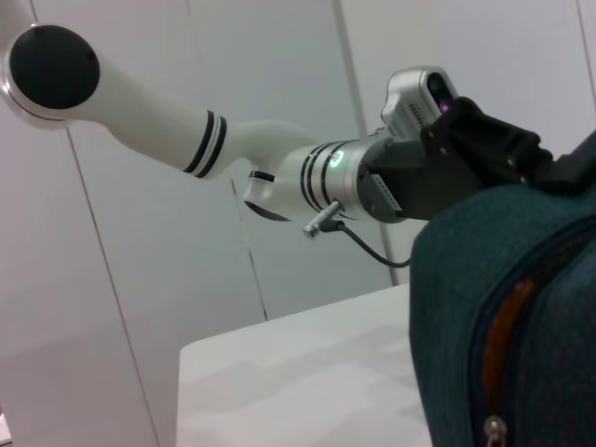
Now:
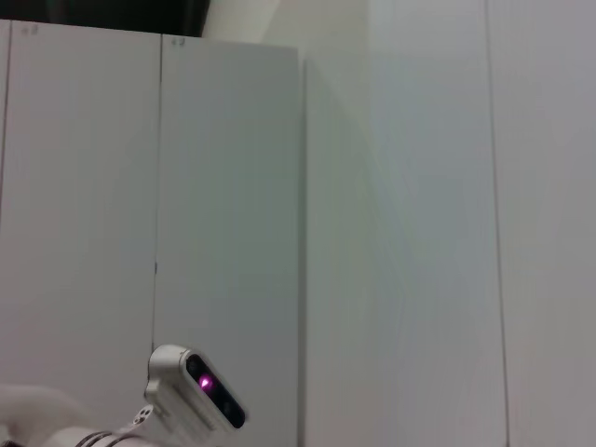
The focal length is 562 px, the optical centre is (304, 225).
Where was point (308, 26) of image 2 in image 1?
out of view
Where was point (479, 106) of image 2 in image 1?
out of view
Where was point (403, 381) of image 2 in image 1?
hidden
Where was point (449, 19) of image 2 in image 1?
out of view
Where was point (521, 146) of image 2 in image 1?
out of view
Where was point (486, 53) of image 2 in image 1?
out of view
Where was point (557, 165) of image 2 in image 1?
out of view
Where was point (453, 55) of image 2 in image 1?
out of view
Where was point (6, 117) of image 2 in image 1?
out of view
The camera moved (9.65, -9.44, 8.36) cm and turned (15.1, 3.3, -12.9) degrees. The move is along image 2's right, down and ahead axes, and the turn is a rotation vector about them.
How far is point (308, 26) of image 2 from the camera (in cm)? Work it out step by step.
In image 1: out of view, so can't triangulate
Estimated depth ≈ 138.3 cm
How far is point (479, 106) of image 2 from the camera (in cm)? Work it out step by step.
In image 1: out of view, so can't triangulate
Estimated depth ≈ 68.0 cm
